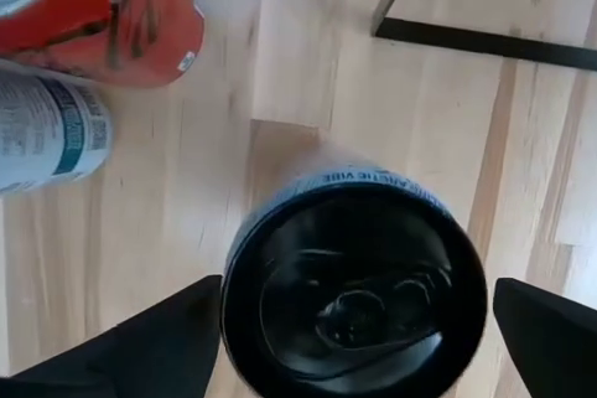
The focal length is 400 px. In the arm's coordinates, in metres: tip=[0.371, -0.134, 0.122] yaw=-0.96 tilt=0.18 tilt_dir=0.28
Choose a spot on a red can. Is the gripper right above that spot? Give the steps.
Red can: at (124, 42)
Spot straight below the gripper: (370, 291)
Offset right in the picture: about -0.077 m
Offset up in the picture: about 0.072 m
Picture right, in the arm's axes = (cos(yaw), sin(yaw)) = (cos(-0.96), sin(-0.96)) = (0.574, -0.819)
Picture up, in the arm's axes = (-sin(yaw), cos(yaw)) = (0.819, 0.574)
Move = offset right * picture right + offset up * picture up = -0.077 * (0.574, -0.819) + 0.072 * (0.819, 0.574) = (0.015, 0.104) m
Target = tip + move = (0.371, -0.134) + (0.015, 0.104) = (0.386, -0.030) m
Distance to move = sqrt(0.015^2 + 0.104^2) = 0.105 m
Lined up (within 0.02 m)? 0.105 >= 0.02, so no
